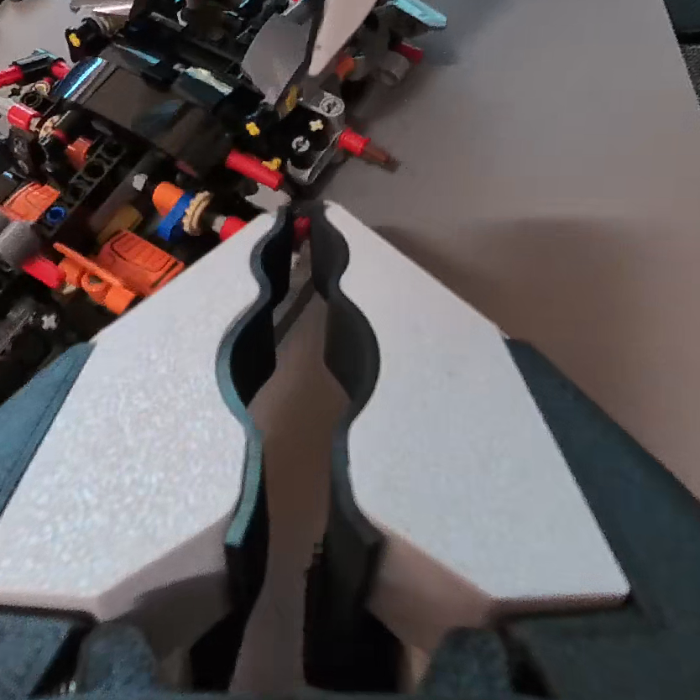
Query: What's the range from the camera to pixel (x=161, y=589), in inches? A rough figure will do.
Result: 3 inches
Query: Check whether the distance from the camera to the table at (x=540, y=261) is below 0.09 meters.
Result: no
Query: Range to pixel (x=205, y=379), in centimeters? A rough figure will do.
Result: 9 centimeters
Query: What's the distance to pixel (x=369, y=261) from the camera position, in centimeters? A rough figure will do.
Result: 11 centimeters
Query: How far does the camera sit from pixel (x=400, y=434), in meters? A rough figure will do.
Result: 0.08 meters
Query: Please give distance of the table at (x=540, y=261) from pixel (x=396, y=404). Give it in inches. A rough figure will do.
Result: 5 inches
